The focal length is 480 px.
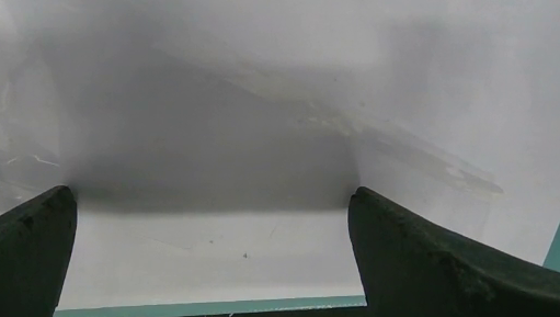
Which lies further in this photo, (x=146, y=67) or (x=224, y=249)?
(x=224, y=249)

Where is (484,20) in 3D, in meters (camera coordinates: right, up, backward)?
(0.050, 0.034, -0.122)

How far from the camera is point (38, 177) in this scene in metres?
0.14

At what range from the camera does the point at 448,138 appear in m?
0.14

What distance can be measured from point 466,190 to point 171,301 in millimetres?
111

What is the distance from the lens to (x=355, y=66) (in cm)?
12.6

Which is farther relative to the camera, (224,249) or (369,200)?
(224,249)

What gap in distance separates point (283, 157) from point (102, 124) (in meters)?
0.05

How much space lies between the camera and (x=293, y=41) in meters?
0.12

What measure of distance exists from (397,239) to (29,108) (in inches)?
4.00

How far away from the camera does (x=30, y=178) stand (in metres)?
0.14

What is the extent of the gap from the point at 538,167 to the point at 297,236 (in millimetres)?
76

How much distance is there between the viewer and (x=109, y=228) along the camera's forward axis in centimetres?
15.3

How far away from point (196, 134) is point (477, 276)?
0.261 ft

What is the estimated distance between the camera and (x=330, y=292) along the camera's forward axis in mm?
184

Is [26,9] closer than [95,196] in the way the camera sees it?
Yes

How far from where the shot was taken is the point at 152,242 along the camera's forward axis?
15.9 centimetres

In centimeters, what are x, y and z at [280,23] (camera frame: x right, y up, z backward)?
(0.0, 3.3, -11.6)

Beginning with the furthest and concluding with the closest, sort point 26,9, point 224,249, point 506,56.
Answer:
point 224,249 → point 506,56 → point 26,9

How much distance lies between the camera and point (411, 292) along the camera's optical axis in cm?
10.8

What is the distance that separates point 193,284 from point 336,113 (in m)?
0.09

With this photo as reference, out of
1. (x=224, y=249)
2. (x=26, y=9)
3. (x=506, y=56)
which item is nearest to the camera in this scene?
(x=26, y=9)

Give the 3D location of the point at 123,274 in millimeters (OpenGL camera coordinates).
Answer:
(-57, -42, -168)
